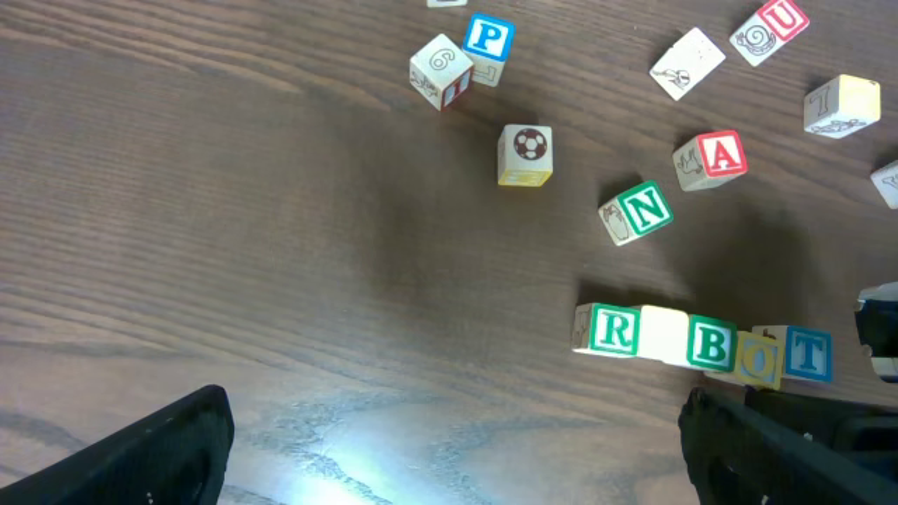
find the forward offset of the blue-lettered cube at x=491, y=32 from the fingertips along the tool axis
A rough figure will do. The fingertips would draw even with the blue-lettered cube at x=491, y=32 after a forward move of 26 cm.
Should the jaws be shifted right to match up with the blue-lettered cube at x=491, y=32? Yes.
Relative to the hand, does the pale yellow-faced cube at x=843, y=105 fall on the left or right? Relative to the end effector, the pale yellow-faced cube at x=843, y=105 falls on the right.
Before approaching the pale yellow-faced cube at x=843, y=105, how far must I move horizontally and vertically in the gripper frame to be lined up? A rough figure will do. The in-plane displacement from the gripper axis to the pale yellow-faced cube at x=843, y=105 amounts to 27 cm right and 3 cm up.
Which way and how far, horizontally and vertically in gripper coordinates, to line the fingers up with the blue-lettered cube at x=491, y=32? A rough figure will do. To center the blue-lettered cube at x=491, y=32 on the tool axis, the gripper moves 3 cm right and 7 cm up.
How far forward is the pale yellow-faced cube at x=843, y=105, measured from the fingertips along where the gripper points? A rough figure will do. The remaining forward travel before the fingers are even with the pale yellow-faced cube at x=843, y=105 is 25 cm.
